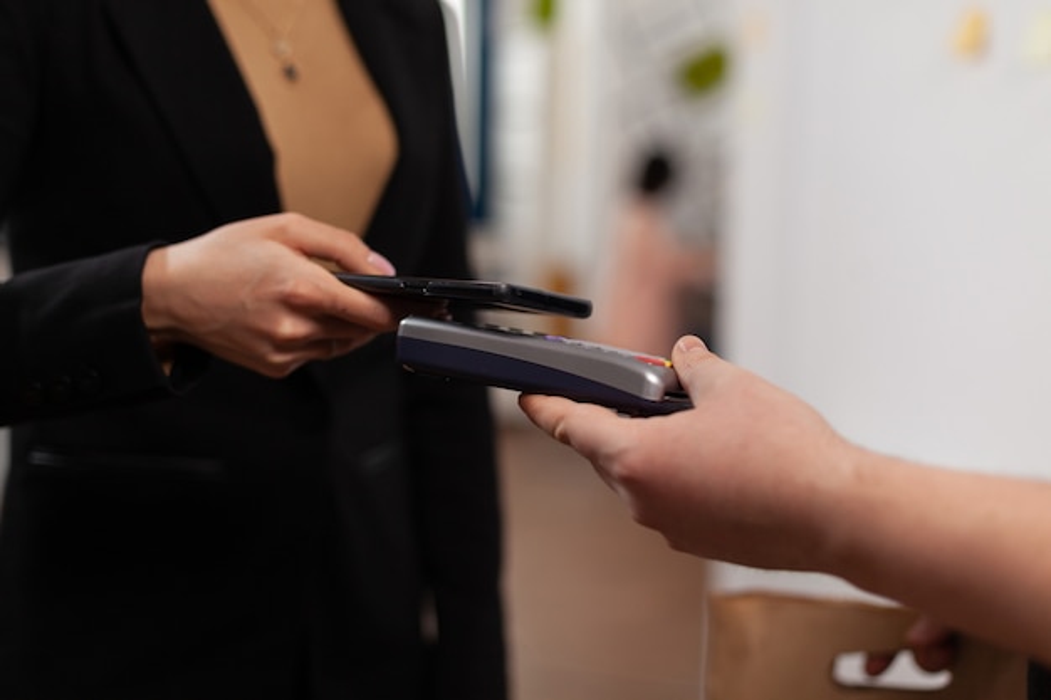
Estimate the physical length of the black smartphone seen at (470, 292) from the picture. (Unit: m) 0.143 m, roughly.
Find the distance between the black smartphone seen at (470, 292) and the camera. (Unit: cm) 84.9 cm, roughly.
